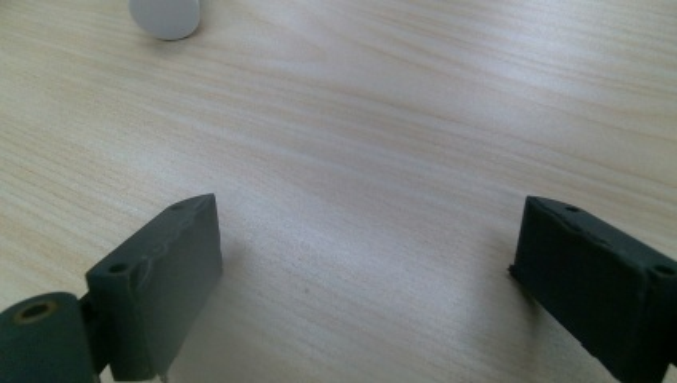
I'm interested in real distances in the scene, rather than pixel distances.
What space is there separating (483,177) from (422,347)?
2.34 inches

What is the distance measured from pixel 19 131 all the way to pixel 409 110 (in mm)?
143

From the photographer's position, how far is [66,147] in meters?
0.123

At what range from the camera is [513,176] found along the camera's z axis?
11.9cm

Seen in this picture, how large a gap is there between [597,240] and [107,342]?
3.54 inches

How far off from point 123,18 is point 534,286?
19.0 centimetres

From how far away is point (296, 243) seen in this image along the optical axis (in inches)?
4.21

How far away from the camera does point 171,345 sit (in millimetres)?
66

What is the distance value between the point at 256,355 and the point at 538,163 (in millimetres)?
111

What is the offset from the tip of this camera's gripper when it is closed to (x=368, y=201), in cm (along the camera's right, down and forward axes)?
(0.1, -0.3, 0.2)

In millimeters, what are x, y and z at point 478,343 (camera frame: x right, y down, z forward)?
(38, 42, 94)

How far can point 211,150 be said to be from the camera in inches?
4.83

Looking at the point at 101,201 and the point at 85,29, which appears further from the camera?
the point at 85,29

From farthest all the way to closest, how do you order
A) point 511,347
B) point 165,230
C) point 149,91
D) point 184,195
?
1. point 149,91
2. point 184,195
3. point 511,347
4. point 165,230

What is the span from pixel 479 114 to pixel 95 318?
0.130m

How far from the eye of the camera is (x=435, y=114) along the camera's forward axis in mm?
131

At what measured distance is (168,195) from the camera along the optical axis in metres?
0.114

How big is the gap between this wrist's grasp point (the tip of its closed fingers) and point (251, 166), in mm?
42

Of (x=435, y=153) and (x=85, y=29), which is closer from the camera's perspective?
(x=435, y=153)

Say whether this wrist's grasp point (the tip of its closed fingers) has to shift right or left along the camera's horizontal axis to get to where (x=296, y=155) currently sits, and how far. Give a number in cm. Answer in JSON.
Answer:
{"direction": "left", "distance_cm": 2.3}

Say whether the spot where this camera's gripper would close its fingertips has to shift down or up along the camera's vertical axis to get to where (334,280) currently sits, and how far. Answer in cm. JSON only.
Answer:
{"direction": "down", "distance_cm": 2.0}

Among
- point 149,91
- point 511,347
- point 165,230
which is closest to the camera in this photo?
point 165,230

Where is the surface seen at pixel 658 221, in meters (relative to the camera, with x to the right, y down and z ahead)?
(0.104, 0.010, 0.112)

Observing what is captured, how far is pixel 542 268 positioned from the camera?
80 mm

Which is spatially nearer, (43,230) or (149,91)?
(43,230)

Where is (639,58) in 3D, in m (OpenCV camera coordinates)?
(0.128, -0.057, 0.147)

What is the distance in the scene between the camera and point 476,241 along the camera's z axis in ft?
0.354
